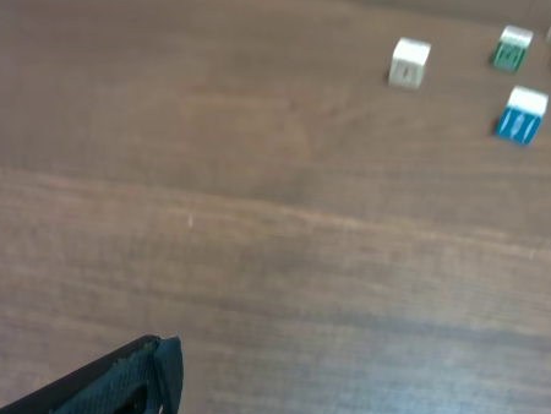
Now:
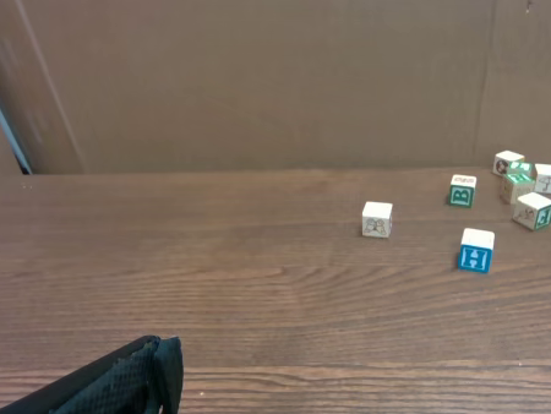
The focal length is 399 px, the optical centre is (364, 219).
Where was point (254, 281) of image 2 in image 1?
[257, 111]
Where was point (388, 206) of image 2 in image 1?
[425, 49]
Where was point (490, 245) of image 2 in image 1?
[540, 112]
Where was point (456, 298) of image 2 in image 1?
[489, 165]
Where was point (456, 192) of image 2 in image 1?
[503, 50]
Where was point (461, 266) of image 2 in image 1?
[498, 132]
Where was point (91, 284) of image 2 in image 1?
[62, 87]
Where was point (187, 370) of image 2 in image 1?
[175, 194]
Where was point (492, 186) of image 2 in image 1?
[545, 52]
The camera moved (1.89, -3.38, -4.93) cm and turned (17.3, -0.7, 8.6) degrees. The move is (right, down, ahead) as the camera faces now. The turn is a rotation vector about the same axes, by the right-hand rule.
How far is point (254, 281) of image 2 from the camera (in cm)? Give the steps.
In image 1: (257, 111)
Lens distortion: small
Corrected for the turn = (257, 111) rotated by (-17.3, 0.7, -8.6) degrees = (260, 250)
Disparity in y = 250 - 281 = -31 px
Pixels from centre = 250 - 219 = 31 px
Depth = (focal length × move down - pixels from centre × move ahead) / disparity = (399 × (-3.38) - 31 × (-4.93)) / (-31) = (-1348.62 - (-152.83)) / (-31) = -1195.79 / (-31) = 38.6 cm
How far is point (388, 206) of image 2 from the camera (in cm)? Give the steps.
In image 1: (425, 49)
Lens distortion: small
Corrected for the turn = (425, 49) rotated by (-17.3, 0.7, -8.6) degrees = (410, 171)
Disparity in y = 171 - 206 = -35 px
Pixels from centre = 171 - 219 = -48 px
Depth = (focal length × move down - pixels from centre × move ahead) / disparity = (399 × (-3.38) - (-48) × (-4.93)) / (-35) = (-1348.62 - 236.64) / (-35) = -1585.26 / (-35) = 45.3 cm
